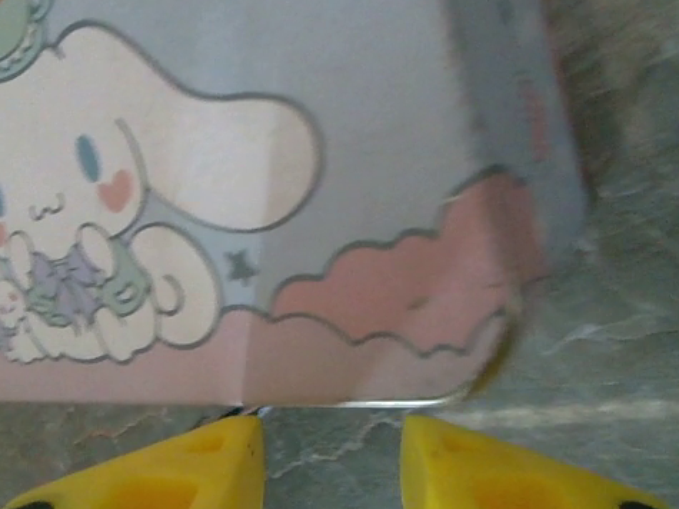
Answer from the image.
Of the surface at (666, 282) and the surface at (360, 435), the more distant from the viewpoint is the surface at (360, 435).
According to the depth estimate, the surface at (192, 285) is 9.5 cm from the camera.
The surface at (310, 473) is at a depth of 19.1 cm.
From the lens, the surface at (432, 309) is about 7.5 cm away.
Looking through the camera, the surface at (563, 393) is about 13.9 cm away.
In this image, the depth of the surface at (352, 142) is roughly 7.3 cm.
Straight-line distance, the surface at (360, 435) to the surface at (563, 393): 6.5 cm.
